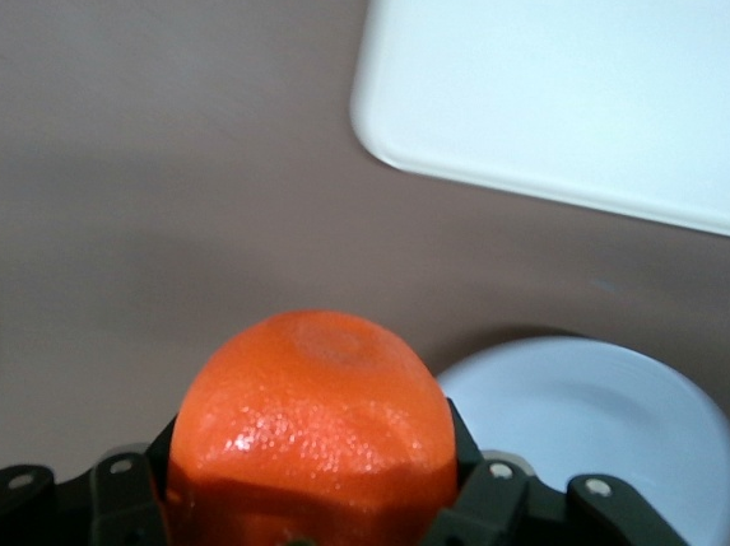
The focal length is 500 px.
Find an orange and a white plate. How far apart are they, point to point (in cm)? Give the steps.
Orange: pixel (315, 438), depth: about 10.7 cm
White plate: pixel (575, 405), depth: about 33.5 cm
Gap across the image: about 17.3 cm
Depth gap = 33.5 - 10.7 = 22.8 cm
Total distance = sqrt(gap across the image^2 + depth gap^2) = sqrt(17.3^2 + 22.8^2) = 28.6 cm
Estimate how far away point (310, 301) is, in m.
0.348
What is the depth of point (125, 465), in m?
0.110
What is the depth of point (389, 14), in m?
0.300
